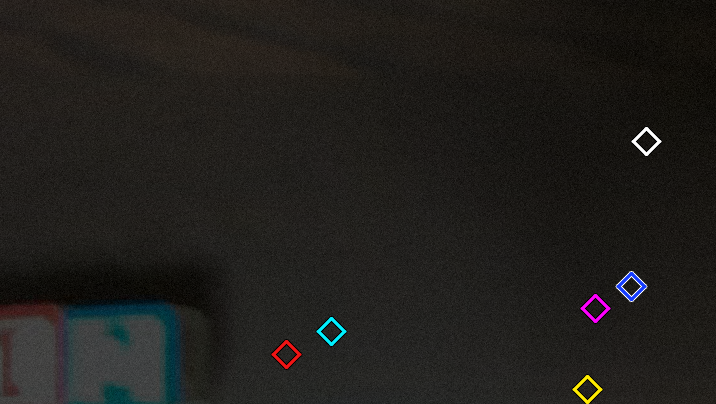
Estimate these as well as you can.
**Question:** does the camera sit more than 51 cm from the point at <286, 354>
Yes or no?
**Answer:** No.

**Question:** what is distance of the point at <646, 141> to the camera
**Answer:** ~25.4 cm.

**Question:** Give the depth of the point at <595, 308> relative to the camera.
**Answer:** ~24.6 cm.

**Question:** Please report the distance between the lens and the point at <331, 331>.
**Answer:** ~25.4 cm.

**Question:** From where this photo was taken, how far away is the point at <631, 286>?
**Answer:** ~24.6 cm.

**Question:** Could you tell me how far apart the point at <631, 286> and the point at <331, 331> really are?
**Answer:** ~9.4 cm.

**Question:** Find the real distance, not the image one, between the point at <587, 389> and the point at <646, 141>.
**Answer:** ~8.1 cm.

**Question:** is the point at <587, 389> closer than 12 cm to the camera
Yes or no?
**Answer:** No.

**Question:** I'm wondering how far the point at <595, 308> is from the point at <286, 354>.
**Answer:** ~9.6 cm.

